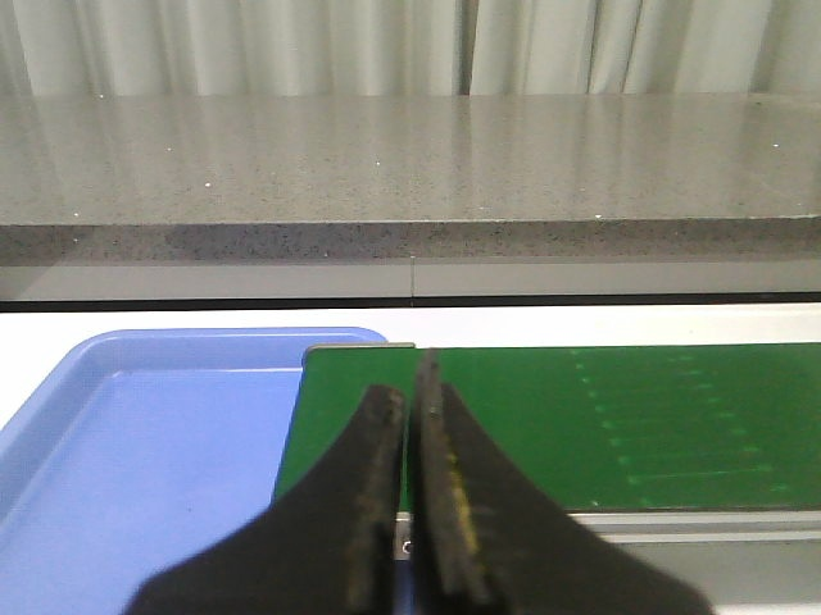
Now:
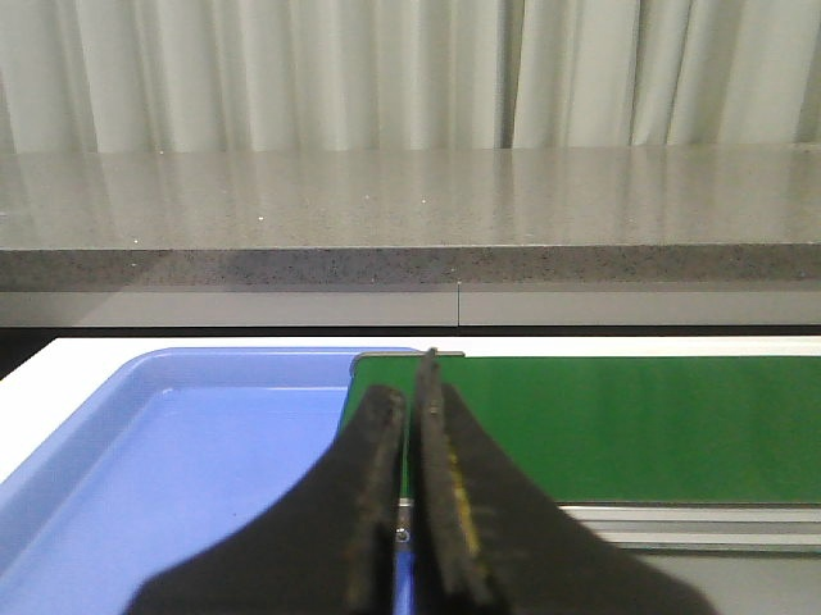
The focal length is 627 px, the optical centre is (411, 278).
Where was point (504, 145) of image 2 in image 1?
[462, 91]
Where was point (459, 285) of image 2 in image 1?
[412, 259]
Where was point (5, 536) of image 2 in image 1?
out of view
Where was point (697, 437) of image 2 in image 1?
[631, 435]
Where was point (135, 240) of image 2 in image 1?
[75, 212]
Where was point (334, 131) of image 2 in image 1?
[285, 76]
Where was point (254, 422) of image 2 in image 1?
[208, 408]
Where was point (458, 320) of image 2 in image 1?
[412, 292]
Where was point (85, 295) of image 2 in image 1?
[26, 271]
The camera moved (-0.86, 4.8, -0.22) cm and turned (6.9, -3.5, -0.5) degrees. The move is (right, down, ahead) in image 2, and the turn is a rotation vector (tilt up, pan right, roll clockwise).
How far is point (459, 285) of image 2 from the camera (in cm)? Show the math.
Match in image 1: (412, 259)
Lens distortion: small
With the camera's turn undone = (412, 259) rotated by (-6.9, 3.5, 0.5) degrees = (450, 335)
Disparity in y = 335 - 285 = 50 px
Pixels from centre = 335 - 278 = 57 px
Depth = (focal length * move down - pixels from centre * move ahead) / disparity = (627 * 4.8 - 57 * (-0.22)) / 50 = (3009.6 - (-12.54)) / 50 = 3022.14 / 50 = 60.4 cm
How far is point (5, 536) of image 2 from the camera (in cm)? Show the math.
Match in image 1: out of view, so can't triangulate
Depth: about 36.0 cm
